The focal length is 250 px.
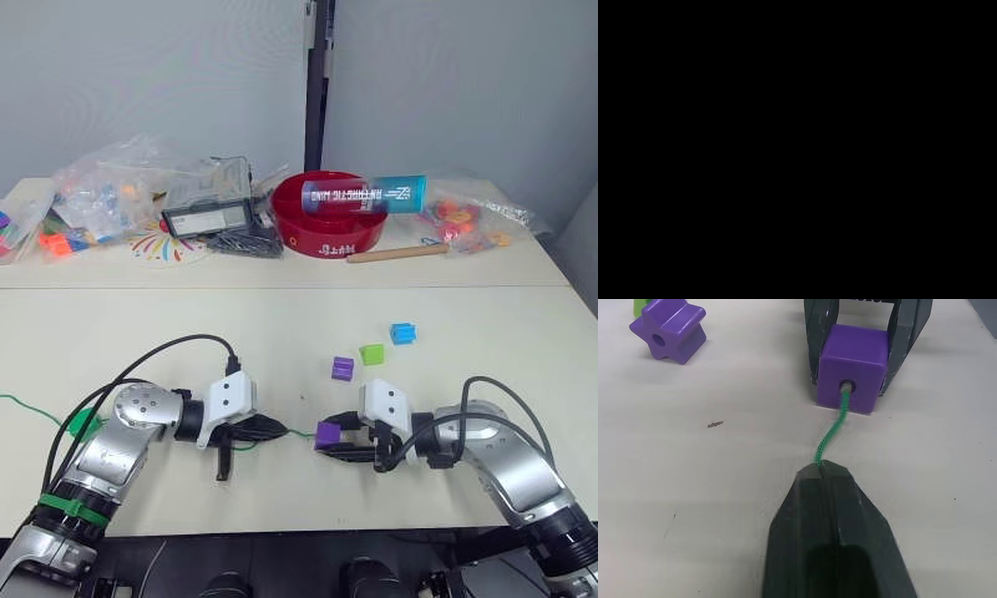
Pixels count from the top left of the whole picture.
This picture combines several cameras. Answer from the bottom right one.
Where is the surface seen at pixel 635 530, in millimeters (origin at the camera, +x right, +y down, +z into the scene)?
(-59, 31, 89)

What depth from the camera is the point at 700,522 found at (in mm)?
90

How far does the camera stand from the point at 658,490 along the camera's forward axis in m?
0.098

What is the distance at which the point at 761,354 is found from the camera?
5.91 inches

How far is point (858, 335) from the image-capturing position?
113mm

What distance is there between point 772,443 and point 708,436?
30 millimetres

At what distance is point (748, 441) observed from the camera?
0.112 meters

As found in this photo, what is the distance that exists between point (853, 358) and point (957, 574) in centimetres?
8.7

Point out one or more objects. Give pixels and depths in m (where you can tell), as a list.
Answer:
- purple star-shaped block (667, 336): 0.131 m
- green lace (830, 433)

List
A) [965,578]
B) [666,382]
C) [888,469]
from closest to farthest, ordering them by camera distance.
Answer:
[965,578] → [888,469] → [666,382]

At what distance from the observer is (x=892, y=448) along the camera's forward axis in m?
0.109

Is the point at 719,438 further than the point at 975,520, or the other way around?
the point at 719,438

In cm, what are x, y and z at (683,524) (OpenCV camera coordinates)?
(-4.2, 2.9, 9.0)

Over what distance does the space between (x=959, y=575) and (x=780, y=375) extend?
0.391 feet

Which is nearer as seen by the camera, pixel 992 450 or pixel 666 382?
pixel 992 450

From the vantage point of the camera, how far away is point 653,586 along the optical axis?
0.256 ft

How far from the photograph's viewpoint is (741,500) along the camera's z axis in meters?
0.095

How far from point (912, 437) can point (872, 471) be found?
0.029m
